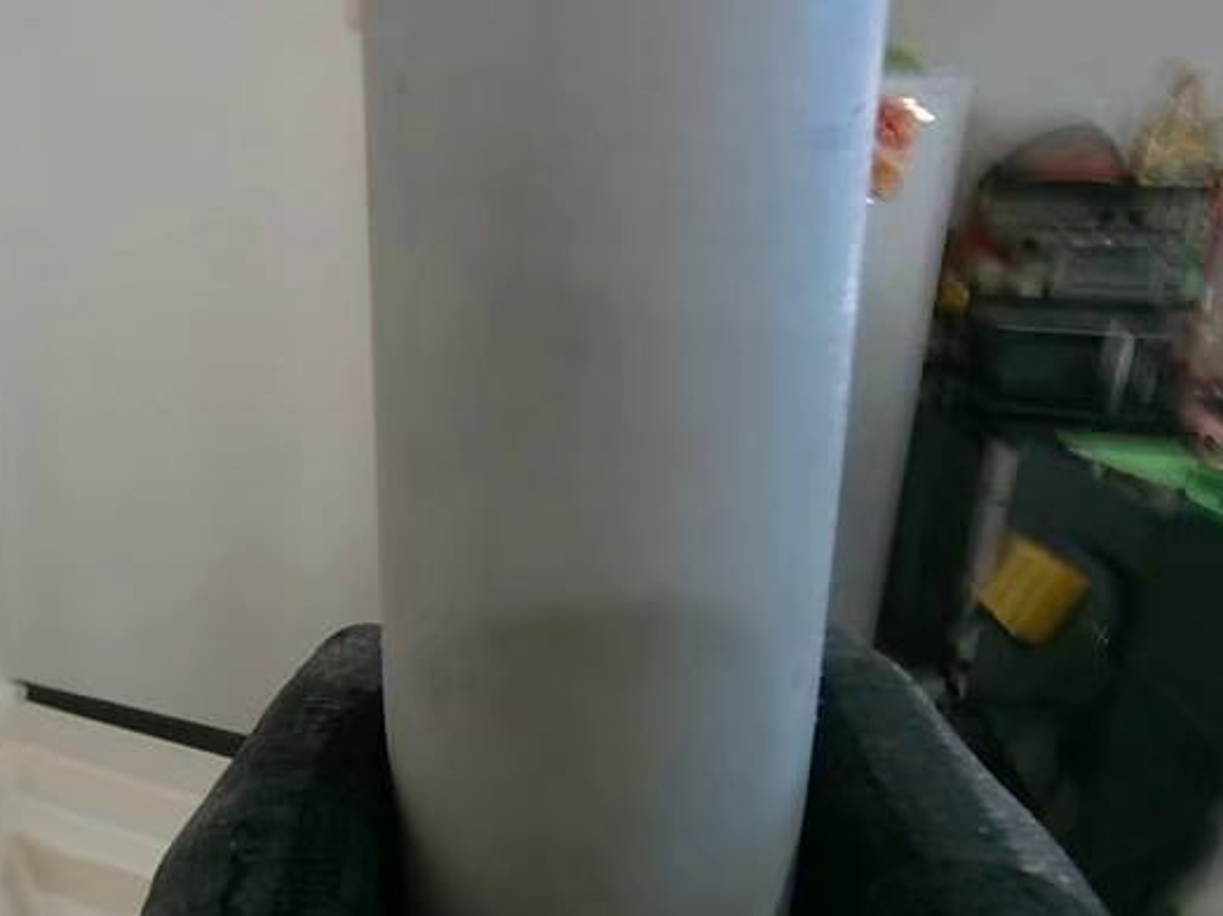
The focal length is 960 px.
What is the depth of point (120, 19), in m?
0.790
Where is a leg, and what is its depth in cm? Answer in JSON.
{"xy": [609, 571], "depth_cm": 5.8}
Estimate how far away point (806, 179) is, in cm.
5.7
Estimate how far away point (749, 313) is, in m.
0.057
